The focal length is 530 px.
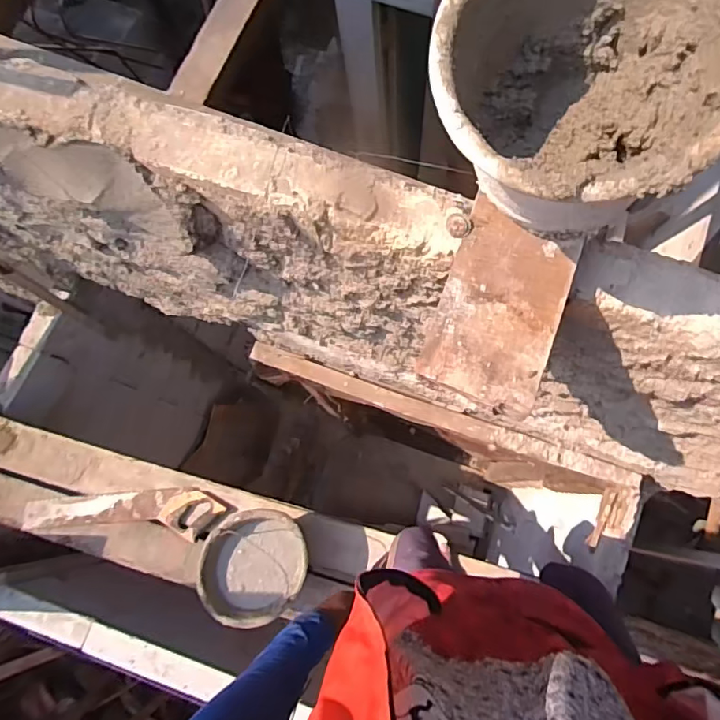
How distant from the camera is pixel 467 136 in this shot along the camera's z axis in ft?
1.150

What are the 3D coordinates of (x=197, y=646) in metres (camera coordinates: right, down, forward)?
(-0.527, 0.942, 1.857)

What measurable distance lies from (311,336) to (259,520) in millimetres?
475

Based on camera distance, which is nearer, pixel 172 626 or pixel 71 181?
pixel 71 181

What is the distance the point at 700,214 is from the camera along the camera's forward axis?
1398 mm

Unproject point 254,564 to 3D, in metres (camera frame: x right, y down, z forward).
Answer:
(-0.242, 0.476, 1.297)

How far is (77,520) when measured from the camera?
1.438m

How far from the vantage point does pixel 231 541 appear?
4.172 ft

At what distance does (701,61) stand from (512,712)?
500mm

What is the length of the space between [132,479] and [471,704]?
129.9 cm

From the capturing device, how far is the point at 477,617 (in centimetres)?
45.5

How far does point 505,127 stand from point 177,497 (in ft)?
4.100

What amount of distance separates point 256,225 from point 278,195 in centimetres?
8.4

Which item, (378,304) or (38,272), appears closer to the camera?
(378,304)

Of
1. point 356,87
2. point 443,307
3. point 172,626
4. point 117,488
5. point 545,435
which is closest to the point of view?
point 443,307

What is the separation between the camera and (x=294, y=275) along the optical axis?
805 millimetres

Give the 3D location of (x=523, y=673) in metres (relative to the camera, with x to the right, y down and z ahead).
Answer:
(0.118, 0.224, 0.379)

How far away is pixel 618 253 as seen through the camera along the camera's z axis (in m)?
0.553

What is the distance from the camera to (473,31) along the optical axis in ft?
1.325

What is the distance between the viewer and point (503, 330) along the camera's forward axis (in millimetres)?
492

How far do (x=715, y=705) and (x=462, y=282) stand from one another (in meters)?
0.380

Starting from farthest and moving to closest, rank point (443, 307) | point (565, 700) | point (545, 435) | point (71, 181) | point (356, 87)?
1. point (356, 87)
2. point (545, 435)
3. point (71, 181)
4. point (443, 307)
5. point (565, 700)

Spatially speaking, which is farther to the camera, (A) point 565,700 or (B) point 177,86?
(B) point 177,86
